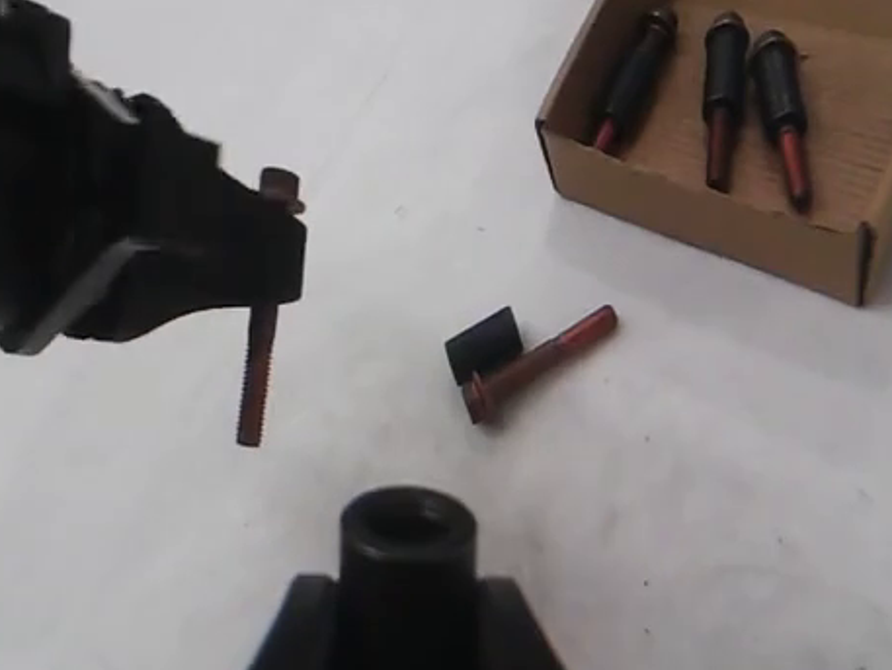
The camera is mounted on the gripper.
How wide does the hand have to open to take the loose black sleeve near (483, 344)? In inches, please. 0.8
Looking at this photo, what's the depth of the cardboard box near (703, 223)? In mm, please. 356
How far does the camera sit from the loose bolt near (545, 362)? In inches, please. 14.5
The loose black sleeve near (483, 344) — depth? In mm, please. 371
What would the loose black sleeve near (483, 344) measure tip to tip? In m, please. 0.031
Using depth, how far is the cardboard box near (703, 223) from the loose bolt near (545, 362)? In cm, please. 7.8
